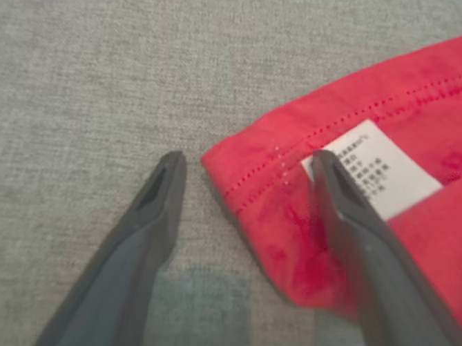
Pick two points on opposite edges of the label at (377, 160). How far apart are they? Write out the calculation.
Actual span: about 2.9 cm
Endpoints: (351, 129), (414, 204)
Span in the image = sqrt((414 - 351)^2 + (204 - 129)^2) = 98 px
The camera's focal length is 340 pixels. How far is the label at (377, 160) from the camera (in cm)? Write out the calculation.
Depth = focal length * actual span / span in the image = 340 * 2.9 / 98 = 10.1 cm
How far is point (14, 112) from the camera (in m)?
0.09
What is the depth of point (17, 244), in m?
0.08
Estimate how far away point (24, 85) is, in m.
0.10
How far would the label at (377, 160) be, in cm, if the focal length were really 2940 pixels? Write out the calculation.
Depth = focal length * actual span / span in the image = 2940 * 2.9 / 98 = 87.0 cm
